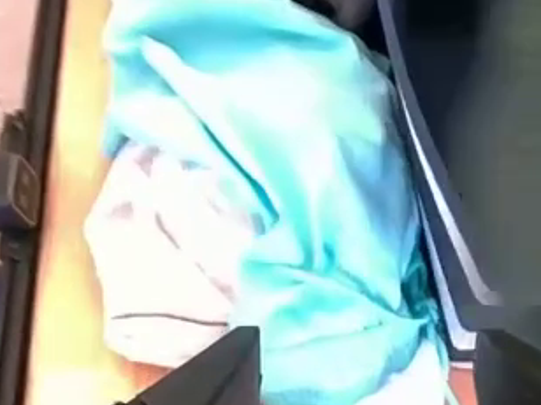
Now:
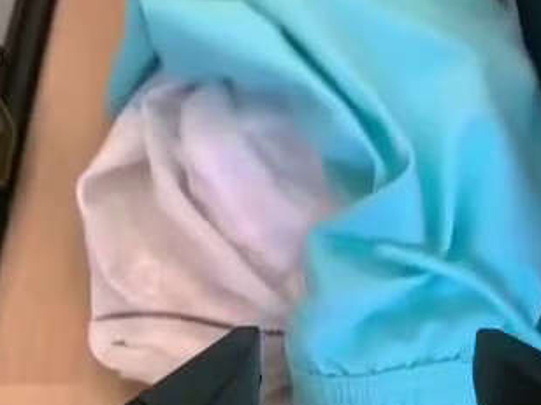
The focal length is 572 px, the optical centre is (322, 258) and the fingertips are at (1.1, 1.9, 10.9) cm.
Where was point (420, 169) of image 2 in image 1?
[294, 217]
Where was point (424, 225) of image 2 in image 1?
[302, 253]
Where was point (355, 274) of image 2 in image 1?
[265, 285]
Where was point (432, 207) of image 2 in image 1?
[307, 241]
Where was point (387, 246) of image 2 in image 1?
[281, 266]
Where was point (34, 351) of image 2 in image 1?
[68, 346]
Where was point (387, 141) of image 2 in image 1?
[269, 200]
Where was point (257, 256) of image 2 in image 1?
[212, 272]
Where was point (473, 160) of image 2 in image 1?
[333, 208]
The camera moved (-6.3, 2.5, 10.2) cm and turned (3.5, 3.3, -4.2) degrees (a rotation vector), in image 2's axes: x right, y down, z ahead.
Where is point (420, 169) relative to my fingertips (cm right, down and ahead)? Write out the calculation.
Same point in image 1: (294, 217)
Lens distortion: small
Corrected for the turn = (294, 217) rotated by (-3.5, -3.3, 4.2) degrees = (263, 249)
Disparity in x = 263 - 420 = -157 px
Pixels from centre = 263 - 322 = -59 px
Depth = (focal length × move right - pixels from centre × move ahead) / disparity = (572 × (-6.3) - (-59) × 10.2) / (-157) = (-3603.6 - (-601.8)) / (-157) = -3001.8 / (-157) = 19.1 cm
Right of the camera = (x - centre x) × depth / focal length = (420 - 322) × 19.1 / 572 = 3.3 cm
Down from the camera = (y - centre y) × depth / focal length = (169 - 258) × 19.1 / 572 = -3.0 cm
From the fingertips = (right, down, depth) - fingertips = (3.3, -3.0, 19.1) - (1.1, 1.9, 10.9) = (2.2, -4.9, 8.2) cm
Between the fingers? no
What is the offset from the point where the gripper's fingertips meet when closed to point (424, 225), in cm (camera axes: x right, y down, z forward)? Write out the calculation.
Same point in image 1: (302, 253)
Lens distortion: small
Corrected for the turn = (302, 253) rotated by (-3.5, -3.3, 4.2) degrees = (268, 285)
Disparity in x = 268 - 424 = -156 px
Pixels from centre = 268 - 322 = -54 px
Depth = (focal length × move right - pixels from centre × move ahead) / disparity = (572 × (-6.3) - (-54) × 10.2) / (-156) = (-3603.6 - (-550.8)) / (-156) = -3052.8 / (-156) = 19.6 cm
Right of the camera = (x - centre x) × depth / focal length = (424 - 322) × 19.6 / 572 = 3.5 cm
Down from the camera = (y - centre y) × depth / focal length = (225 - 258) × 19.6 / 572 = -1.1 cm
From the fingertips = (right, down, depth) - fingertips = (3.5, -1.1, 19.6) - (1.1, 1.9, 10.9) = (2.4, -3.0, 8.7) cm
Between the fingers? no
